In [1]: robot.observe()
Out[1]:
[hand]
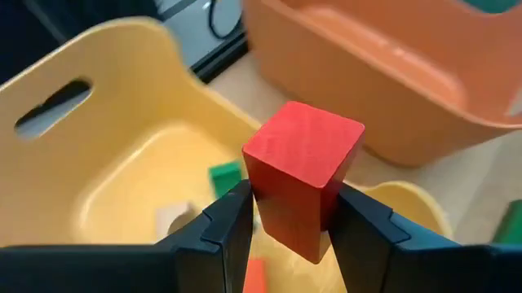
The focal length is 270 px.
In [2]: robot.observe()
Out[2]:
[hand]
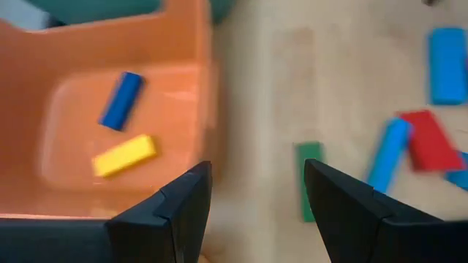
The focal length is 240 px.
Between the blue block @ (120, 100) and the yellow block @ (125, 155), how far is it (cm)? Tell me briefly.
They're about 6.8 cm apart.
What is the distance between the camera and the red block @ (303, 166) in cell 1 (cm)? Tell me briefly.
Roughly 7.4 cm from the viewpoint.
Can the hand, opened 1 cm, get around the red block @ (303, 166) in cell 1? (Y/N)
N.
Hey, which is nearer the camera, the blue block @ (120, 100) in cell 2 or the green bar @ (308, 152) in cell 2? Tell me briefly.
The green bar.
